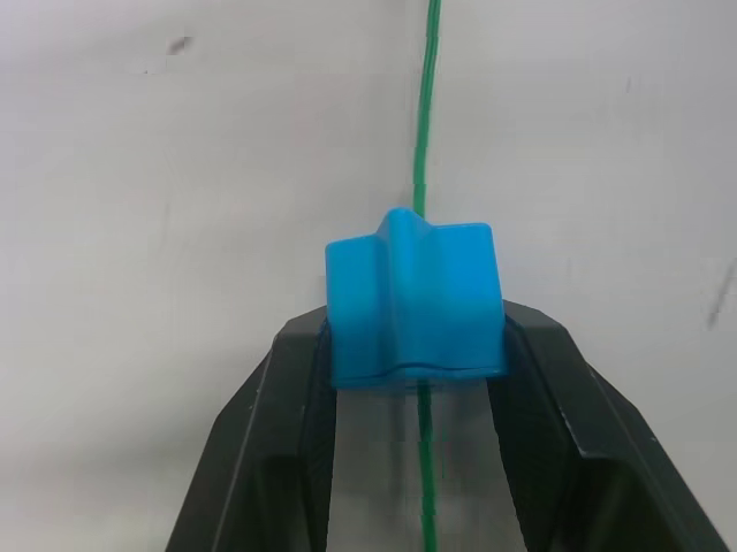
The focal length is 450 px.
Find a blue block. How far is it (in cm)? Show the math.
Position in the image: (416, 309)
Edges: (328, 301), (500, 289)
Apparent span = √((500 - 328)² + (301 - 289)²) = 172 px
Actual span ≈ 3.1 cm
Depth = focal length · actual span / apparent span = 450 · 3.1 / 172 = 8.1 cm
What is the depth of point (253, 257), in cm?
11.9
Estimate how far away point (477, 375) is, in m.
0.075
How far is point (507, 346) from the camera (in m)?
0.077
